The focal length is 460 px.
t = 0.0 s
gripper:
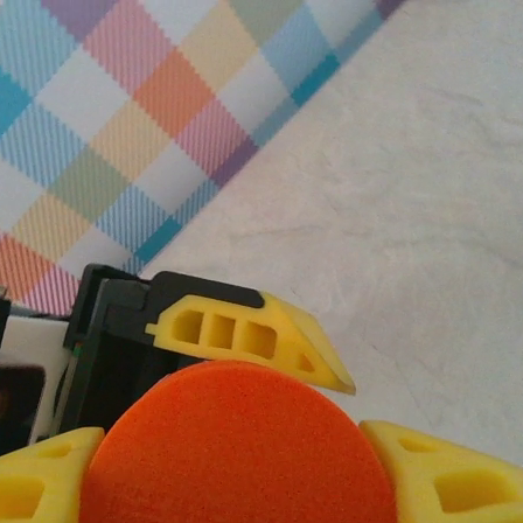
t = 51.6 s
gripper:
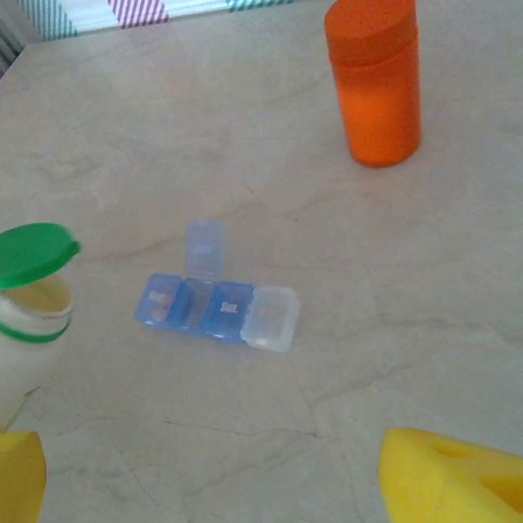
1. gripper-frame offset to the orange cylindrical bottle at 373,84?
Travel 101 mm to the right, 58 mm up and 236 mm forward.
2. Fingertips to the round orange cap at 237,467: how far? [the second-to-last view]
Around 25 mm, I'd say.
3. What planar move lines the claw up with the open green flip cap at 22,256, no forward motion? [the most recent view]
Jog 69 mm to the left and 6 mm up.
